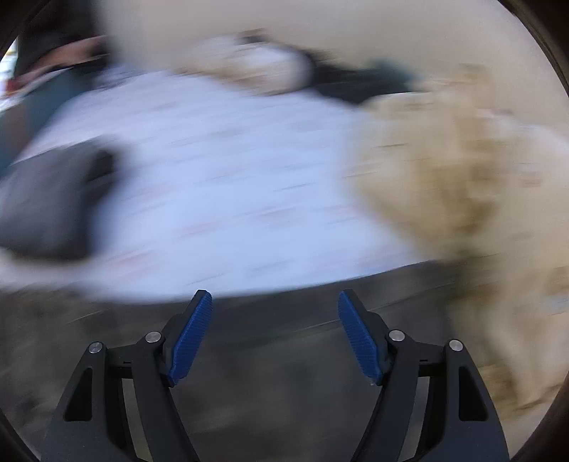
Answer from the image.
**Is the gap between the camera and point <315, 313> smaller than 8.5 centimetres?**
No

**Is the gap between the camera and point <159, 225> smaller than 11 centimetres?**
No

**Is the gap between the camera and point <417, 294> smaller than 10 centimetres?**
No

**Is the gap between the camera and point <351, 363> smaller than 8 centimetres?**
No

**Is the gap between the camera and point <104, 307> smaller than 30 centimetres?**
Yes

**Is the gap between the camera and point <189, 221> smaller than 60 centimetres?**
Yes

